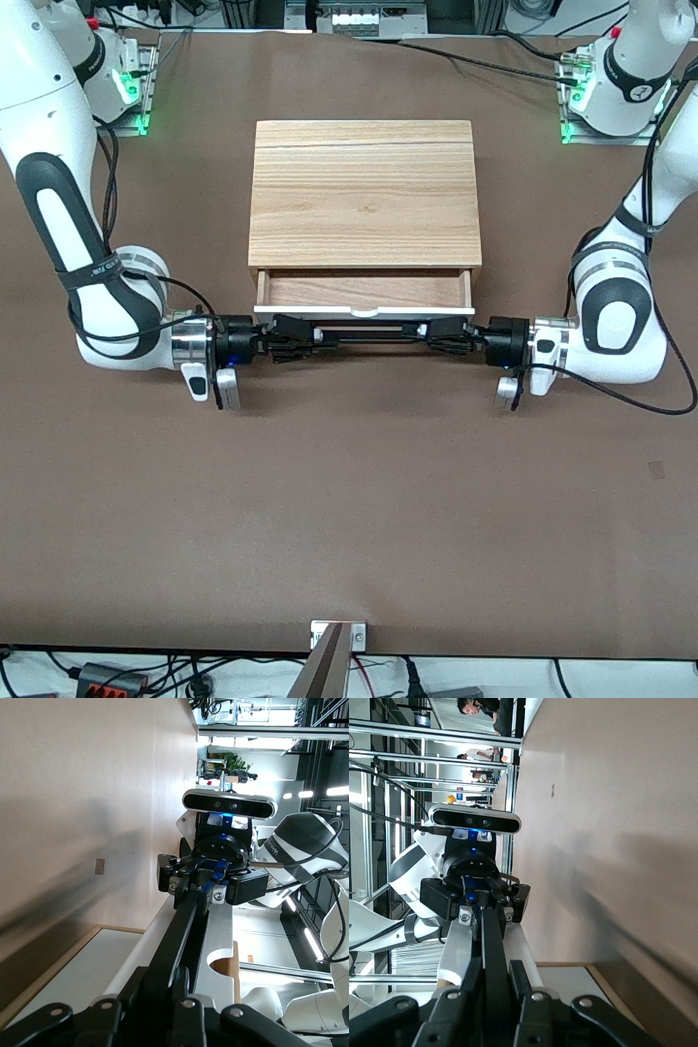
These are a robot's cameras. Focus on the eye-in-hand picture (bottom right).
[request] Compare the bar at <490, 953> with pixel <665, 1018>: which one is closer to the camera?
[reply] Should be the bar at <490, 953>.
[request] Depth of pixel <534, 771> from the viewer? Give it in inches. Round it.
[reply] I'd estimate 36 in.
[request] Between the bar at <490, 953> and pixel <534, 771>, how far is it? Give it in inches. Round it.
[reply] About 33 in apart.
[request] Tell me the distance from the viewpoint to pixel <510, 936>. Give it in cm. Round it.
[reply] Pixel <510, 936> sits about 23 cm away.
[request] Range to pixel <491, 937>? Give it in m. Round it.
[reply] 0.17 m, roughly.
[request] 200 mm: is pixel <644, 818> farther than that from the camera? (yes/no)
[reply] yes
